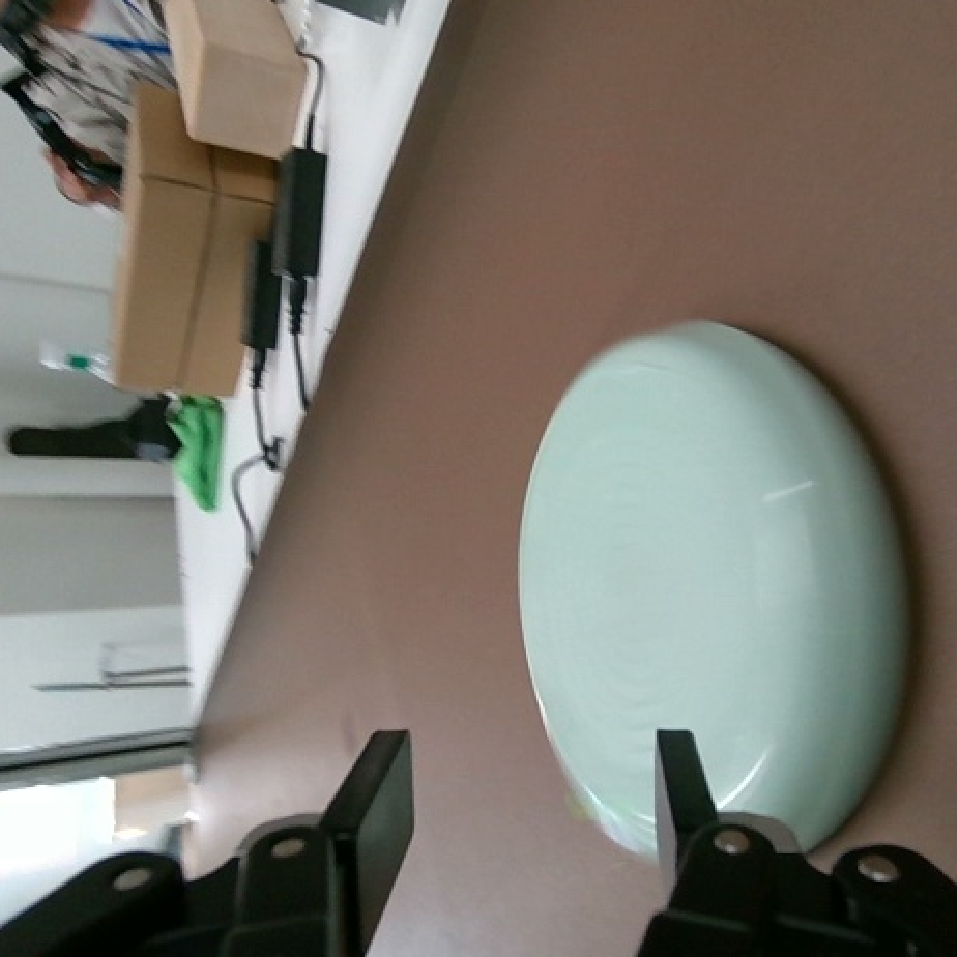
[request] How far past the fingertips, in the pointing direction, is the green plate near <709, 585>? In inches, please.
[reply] 3.0 inches
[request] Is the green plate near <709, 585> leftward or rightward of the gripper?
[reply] Right
